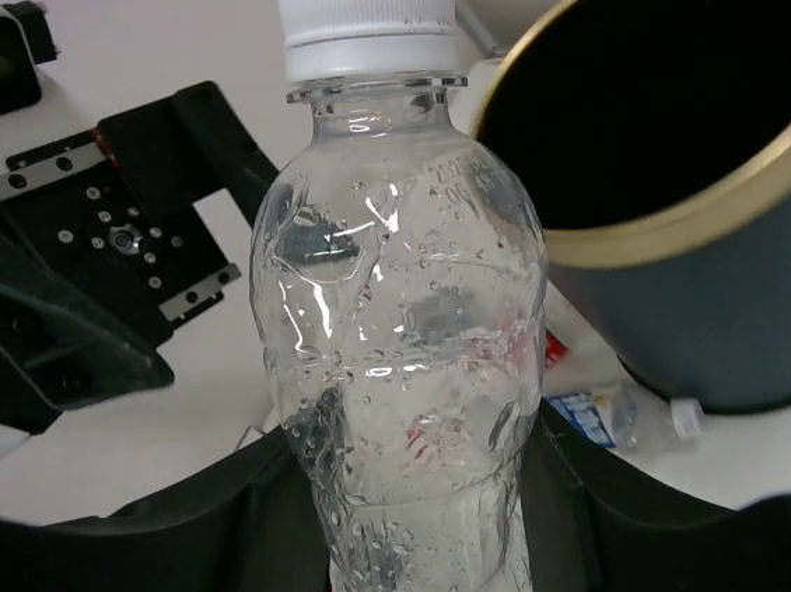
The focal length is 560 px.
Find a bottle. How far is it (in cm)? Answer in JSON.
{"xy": [399, 262], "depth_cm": 8.5}
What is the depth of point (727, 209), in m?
0.246
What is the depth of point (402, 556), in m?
0.101
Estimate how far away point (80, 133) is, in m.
0.252
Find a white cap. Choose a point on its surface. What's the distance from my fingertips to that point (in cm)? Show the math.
Where the fingertips would meet: at (431, 400), depth ≈ 14.9 cm
White cap: at (340, 31), depth ≈ 8.1 cm
Ahead = object depth − fingertip depth = 8.1 − 14.9 = -6.8 cm
Right of the fingertips ≈ -1.1 cm
Down from the fingertips ≈ -6.3 cm
Total distance = √(ahead² + right² + down²) = √((-6.8)² + (-1.1)² + (-6.3)²) = 9.3 cm
